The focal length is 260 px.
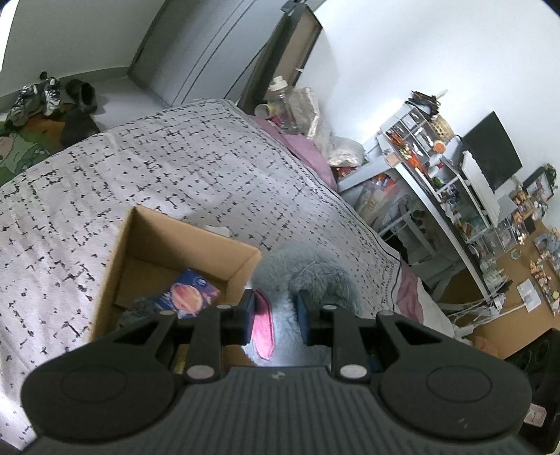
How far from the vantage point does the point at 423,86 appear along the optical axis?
34.49 inches

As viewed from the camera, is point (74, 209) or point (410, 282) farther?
point (410, 282)

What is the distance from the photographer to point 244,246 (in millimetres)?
287

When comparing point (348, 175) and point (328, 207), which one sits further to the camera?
point (348, 175)

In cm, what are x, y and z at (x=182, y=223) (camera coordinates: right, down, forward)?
(-9.7, -1.0, 25.6)

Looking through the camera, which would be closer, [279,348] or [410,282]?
[279,348]

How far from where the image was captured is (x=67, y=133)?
742 millimetres

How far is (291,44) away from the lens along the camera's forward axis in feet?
2.44

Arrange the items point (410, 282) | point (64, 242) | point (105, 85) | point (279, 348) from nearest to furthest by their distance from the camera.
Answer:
point (279, 348) < point (64, 242) < point (410, 282) < point (105, 85)

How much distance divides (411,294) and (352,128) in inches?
30.48

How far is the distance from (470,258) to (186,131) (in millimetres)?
1085

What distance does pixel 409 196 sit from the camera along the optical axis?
1149 millimetres

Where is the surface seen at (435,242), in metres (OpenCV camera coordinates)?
(0.799, 0.046, 1.145)

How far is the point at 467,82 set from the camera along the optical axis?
0.78m

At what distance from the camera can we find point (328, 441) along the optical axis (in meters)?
0.04

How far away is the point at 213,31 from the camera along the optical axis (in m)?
1.01

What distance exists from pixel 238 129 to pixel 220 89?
2.498 ft

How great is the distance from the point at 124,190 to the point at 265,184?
0.31 metres

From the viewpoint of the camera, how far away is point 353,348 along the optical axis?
7.0 centimetres

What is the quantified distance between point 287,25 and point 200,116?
471mm

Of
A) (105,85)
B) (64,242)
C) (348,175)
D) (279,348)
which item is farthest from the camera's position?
(105,85)

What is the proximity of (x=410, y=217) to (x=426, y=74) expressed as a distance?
2.172 ft

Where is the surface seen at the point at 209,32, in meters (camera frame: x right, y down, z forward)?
(-0.347, -1.035, 1.012)
